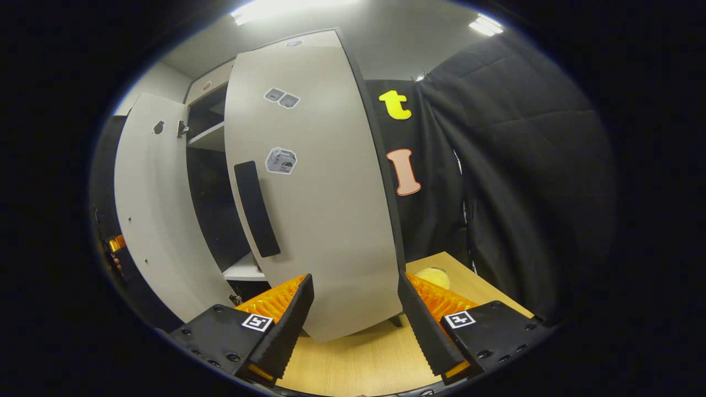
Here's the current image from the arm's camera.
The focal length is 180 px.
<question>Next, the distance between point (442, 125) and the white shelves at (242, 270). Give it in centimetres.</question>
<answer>135.1</answer>
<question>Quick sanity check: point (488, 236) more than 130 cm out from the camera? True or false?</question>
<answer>False</answer>
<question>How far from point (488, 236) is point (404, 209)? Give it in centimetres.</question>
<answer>56.2</answer>
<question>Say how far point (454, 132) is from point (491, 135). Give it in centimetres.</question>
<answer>31.1</answer>
